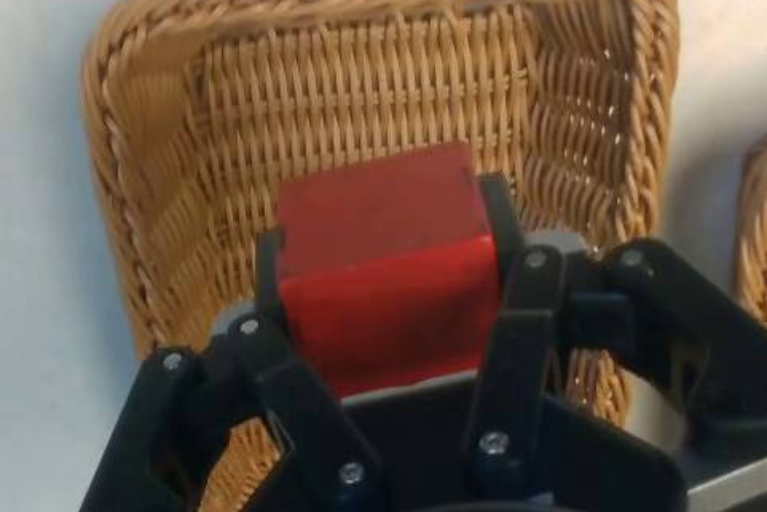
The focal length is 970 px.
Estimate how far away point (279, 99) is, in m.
0.374
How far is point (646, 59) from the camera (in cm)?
32.3
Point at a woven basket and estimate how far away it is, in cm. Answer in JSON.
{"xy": [230, 88], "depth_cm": 36.9}
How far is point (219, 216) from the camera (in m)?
0.404
